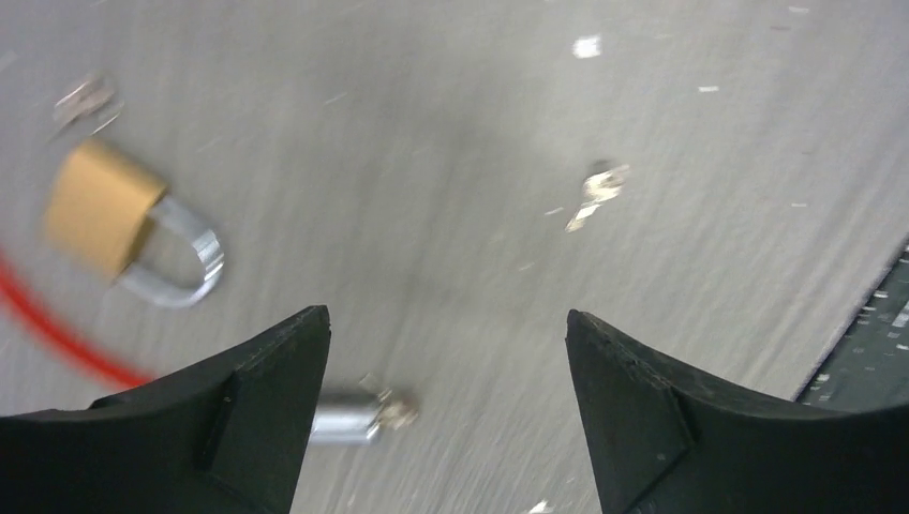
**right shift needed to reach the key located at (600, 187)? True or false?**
True

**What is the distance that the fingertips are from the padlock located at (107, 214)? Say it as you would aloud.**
Two hundred twenty-eight millimetres

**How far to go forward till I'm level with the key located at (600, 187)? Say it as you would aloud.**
One hundred five millimetres

